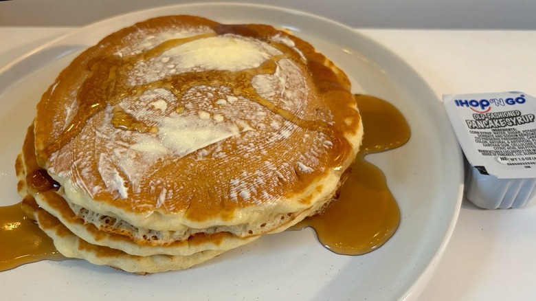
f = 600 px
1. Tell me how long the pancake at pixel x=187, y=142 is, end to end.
approximately 140 millimetres
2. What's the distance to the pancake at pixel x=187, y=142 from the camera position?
approximately 240 millimetres
